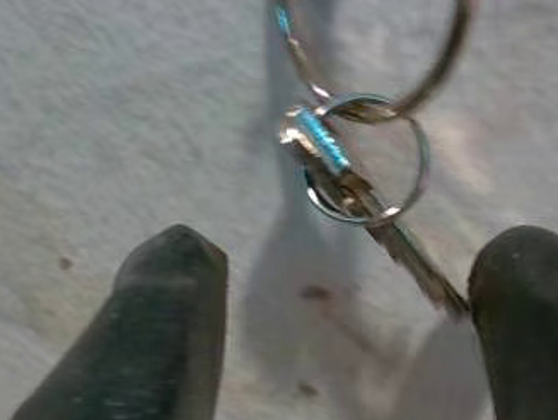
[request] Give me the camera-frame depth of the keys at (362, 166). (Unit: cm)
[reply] 11.7 centimeters or so.
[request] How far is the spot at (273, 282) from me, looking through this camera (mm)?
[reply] That's 136 millimeters.
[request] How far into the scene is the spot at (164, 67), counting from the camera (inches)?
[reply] 5.0 inches, roughly.
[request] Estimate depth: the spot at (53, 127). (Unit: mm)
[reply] About 143 millimeters from the camera.
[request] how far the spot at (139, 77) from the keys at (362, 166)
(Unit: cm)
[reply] Roughly 4.5 centimeters.
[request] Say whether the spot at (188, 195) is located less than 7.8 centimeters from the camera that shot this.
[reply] no
